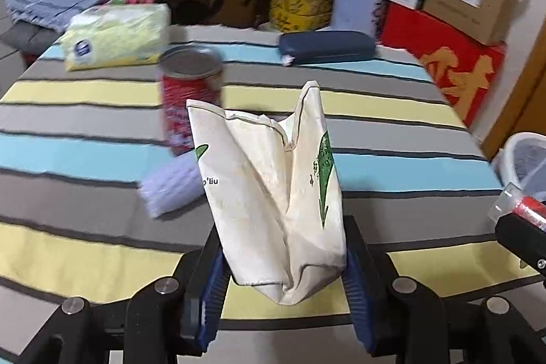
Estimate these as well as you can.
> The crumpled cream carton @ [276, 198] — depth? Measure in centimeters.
Looks like 11.3 cm.
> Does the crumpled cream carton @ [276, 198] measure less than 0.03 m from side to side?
no
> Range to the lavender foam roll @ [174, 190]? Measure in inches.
Approximately 8.1 in.
